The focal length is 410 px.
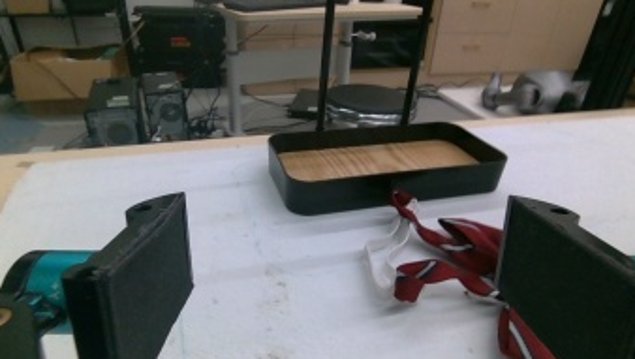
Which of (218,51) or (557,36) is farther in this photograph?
(557,36)

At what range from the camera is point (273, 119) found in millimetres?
2300

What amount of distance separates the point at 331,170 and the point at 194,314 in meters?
0.187

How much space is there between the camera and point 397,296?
236 millimetres

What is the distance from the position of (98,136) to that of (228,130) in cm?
72.3

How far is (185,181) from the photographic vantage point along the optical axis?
356 mm

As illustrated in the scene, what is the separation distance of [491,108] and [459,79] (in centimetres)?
66.7

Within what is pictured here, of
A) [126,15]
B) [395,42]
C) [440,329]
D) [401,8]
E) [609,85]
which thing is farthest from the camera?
[395,42]

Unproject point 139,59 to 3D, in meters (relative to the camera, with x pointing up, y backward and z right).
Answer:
(0.734, -2.484, -1.086)

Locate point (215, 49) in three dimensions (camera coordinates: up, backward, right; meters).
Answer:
(0.814, -2.581, -0.646)

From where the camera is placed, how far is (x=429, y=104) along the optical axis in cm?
276.4

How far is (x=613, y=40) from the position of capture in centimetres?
129.7

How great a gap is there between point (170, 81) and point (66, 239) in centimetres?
151.8

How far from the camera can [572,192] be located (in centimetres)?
37.4

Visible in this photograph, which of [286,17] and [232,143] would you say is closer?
[232,143]

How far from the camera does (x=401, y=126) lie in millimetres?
421

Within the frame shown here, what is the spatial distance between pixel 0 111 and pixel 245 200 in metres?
2.499

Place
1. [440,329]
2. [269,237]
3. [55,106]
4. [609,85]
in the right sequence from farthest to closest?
1. [55,106]
2. [609,85]
3. [269,237]
4. [440,329]

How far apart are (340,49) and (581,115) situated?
4.913 feet

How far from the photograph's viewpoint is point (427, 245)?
0.961 ft

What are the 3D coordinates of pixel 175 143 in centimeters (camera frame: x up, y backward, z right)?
(4.0, -45.8, -16.1)

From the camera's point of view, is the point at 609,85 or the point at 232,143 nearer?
the point at 232,143

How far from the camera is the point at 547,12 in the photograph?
317.5cm
